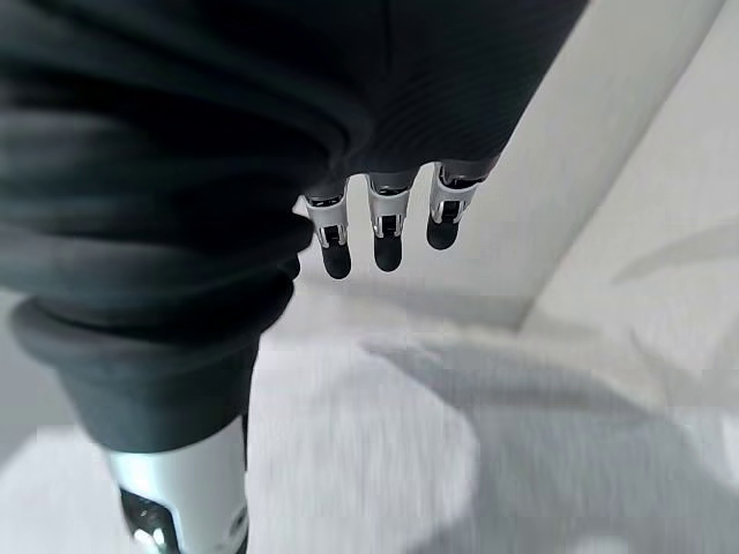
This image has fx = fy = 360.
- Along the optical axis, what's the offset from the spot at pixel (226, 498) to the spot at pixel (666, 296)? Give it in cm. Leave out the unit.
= 28.0
